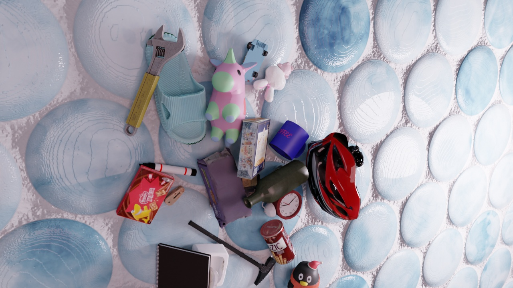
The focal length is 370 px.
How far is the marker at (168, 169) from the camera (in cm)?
91.6
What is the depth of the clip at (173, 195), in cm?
93.4
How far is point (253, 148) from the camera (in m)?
0.936
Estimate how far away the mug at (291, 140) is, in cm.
104.8
